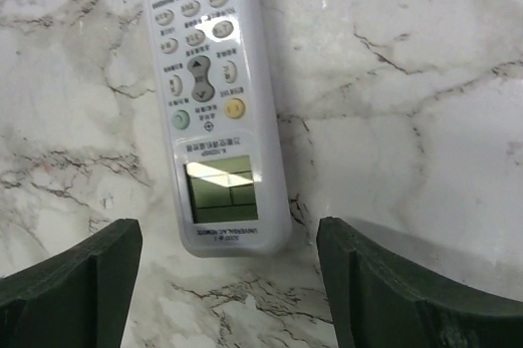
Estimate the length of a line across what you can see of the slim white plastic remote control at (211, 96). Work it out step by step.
Actual size: about 4.7 cm
Edges: (159, 104), (271, 88)
Size in the image = sqrt((271 - 159)^2 + (104 - 88)^2) = 113 px
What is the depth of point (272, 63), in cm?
16.4
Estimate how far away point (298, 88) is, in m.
0.16
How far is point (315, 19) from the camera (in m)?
0.15
